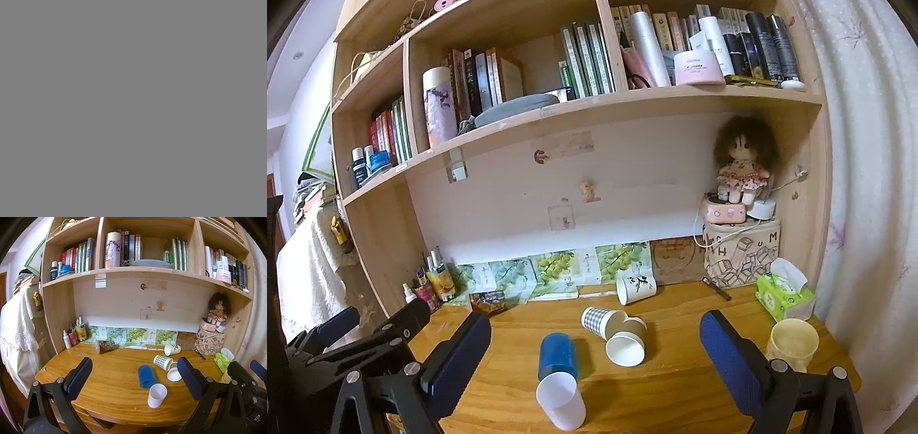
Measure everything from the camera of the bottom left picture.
Between the spot at (109,309) and the blue cup located at (146,376), the one that lies farther from the camera is the spot at (109,309).
In terms of distance to the camera, between the dark printed cup located at (106,346) and the brown-banded paper cup located at (174,373) the larger belongs to the dark printed cup.
The depth offset of the printed white cup located at (171,349) relative to the wooden desk located at (117,387) is 177 mm.
